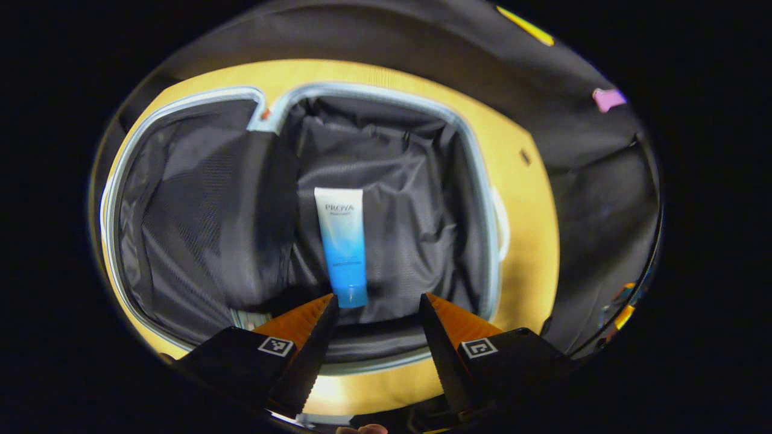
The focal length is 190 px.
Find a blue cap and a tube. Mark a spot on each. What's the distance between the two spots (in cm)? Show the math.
Blue cap: pixel (352, 294), depth ≈ 15.6 cm
Tube: pixel (339, 201), depth ≈ 17.5 cm
Difference in the image plane ≈ 9.7 cm
Depth difference = 17.5 − 15.6 = 1.9 cm
Distance = √(difference in the image plane² + depth difference²) = √(9.7² + 1.9²) = 9.9 cm
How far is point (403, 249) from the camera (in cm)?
20.4
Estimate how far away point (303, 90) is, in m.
0.127
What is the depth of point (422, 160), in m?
0.227
